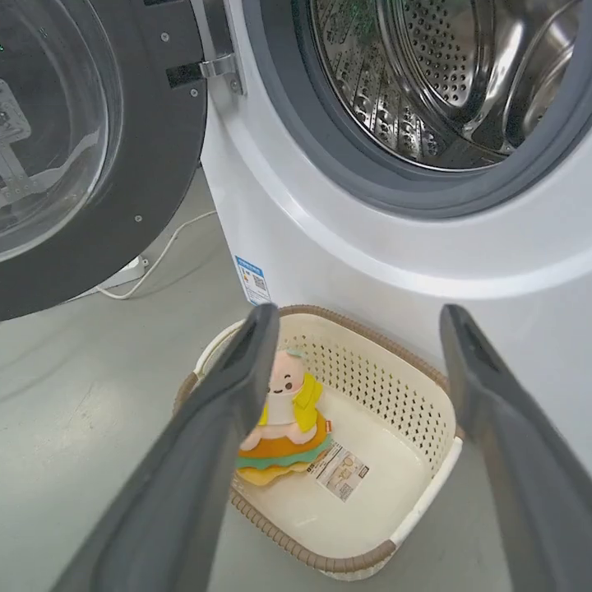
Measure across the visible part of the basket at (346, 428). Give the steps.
Actual size ≈ 24.8 cm
Endpoints: (286, 549), (390, 340)
Apparent size = √((390 − 286)² + (549 − 340)²) = 233 px
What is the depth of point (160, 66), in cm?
39.7
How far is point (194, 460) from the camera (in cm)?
6.6
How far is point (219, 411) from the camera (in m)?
0.076
